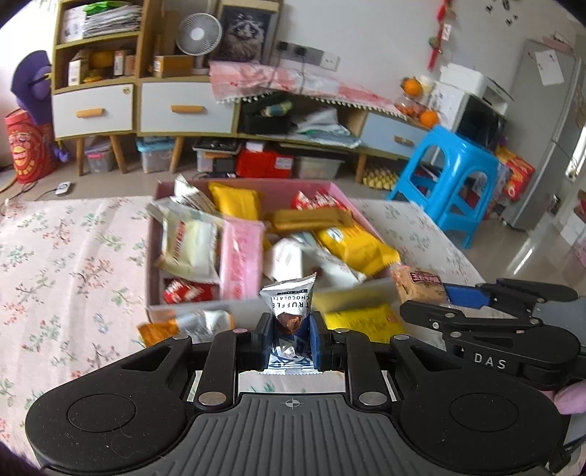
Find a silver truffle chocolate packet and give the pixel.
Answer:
(291,298)

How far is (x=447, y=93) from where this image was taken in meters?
1.09

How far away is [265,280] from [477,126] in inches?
59.89

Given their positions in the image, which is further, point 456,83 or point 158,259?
point 456,83

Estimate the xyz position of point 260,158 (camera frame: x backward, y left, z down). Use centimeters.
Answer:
(-106.3, 13.8, -38.4)

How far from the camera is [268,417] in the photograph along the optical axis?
2.09 inches

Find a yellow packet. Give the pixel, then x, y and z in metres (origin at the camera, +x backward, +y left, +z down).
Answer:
[362,318], at (-0.242, -0.063, 0.061)

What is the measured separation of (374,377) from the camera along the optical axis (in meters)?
0.07

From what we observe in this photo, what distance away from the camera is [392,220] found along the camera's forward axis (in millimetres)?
446

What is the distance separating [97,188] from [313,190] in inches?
36.69

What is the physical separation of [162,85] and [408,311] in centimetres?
100.1

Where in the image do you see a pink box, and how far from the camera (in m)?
(152, 234), 0.232 m

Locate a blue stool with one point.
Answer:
(450, 179)

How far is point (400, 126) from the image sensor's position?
3.593 feet

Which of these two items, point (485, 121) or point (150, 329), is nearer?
point (150, 329)

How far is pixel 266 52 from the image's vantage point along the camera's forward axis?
96.3 centimetres

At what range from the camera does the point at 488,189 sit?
37.83 inches

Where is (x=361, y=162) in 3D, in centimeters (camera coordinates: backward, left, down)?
(-122.9, -32.2, -43.2)

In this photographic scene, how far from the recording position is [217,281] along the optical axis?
0.23m

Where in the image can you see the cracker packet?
(417, 286)

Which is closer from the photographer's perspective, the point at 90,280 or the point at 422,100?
the point at 90,280

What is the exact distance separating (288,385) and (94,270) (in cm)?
23.0
